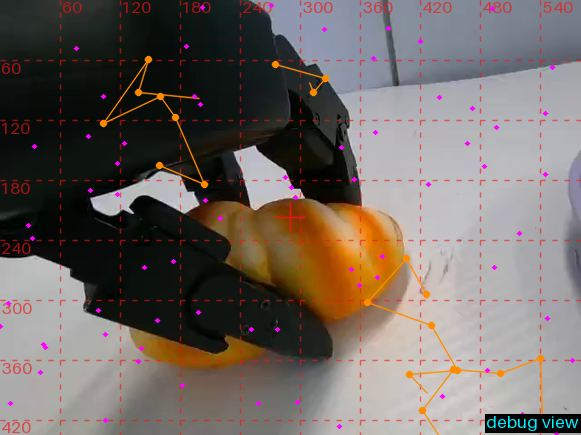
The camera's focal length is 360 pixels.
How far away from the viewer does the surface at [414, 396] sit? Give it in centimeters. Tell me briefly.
The surface at [414, 396] sits about 11.0 centimetres away.
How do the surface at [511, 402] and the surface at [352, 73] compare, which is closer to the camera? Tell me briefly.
The surface at [511, 402] is nearer.
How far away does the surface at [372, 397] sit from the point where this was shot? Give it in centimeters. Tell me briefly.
Somewhere near 11.3 centimetres.
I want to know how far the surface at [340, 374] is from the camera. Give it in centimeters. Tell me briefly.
I'd say 12.3 centimetres.
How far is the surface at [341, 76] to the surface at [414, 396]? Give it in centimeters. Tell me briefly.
About 44.7 centimetres apart.
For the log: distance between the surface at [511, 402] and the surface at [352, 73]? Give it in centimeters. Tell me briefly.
Around 44.3 centimetres, point to point.
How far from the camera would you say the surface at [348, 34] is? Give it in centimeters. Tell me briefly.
It's roughly 44.1 centimetres from the lens.
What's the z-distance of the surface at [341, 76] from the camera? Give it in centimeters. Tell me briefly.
Estimated at 48.0 centimetres.
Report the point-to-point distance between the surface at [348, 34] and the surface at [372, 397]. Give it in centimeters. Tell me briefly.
The distance is about 43.9 centimetres.
